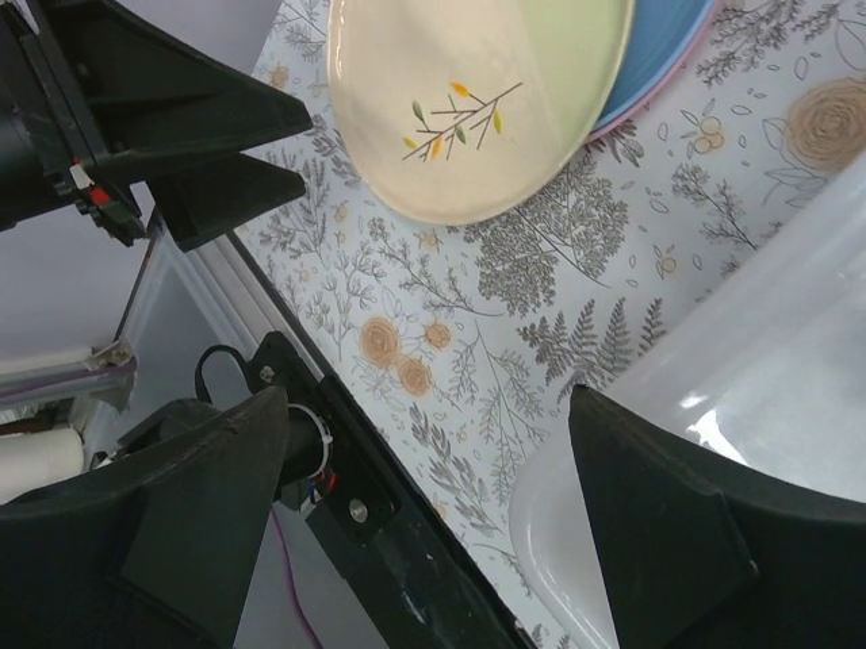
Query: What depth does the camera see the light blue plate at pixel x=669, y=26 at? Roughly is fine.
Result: 0.26 m.
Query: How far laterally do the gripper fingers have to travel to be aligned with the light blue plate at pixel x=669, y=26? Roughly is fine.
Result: 0.12 m right.
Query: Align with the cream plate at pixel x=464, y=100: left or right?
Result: Right.
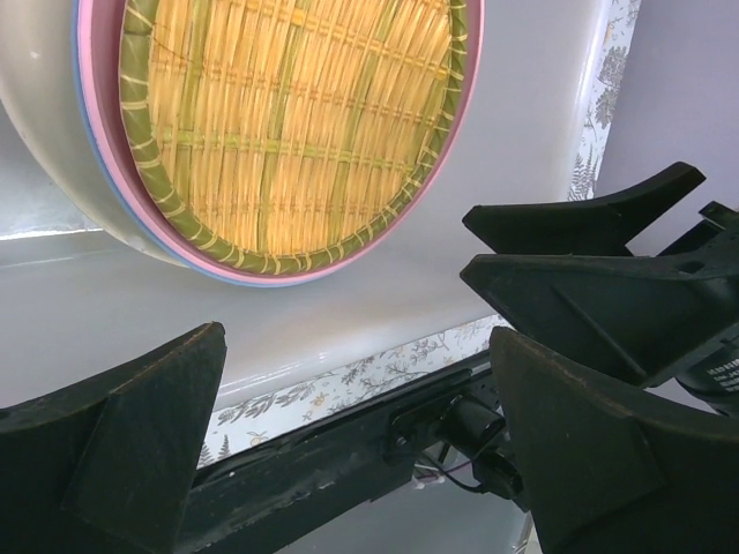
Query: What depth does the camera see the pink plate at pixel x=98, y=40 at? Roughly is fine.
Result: 0.14 m.
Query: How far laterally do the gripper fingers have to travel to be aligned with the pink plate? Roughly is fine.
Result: 0.08 m left.
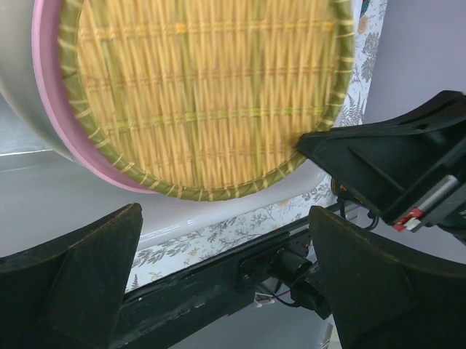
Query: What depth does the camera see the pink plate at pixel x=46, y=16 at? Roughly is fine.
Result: 0.14 m.
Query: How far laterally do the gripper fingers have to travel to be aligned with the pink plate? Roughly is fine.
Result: 0.09 m left.
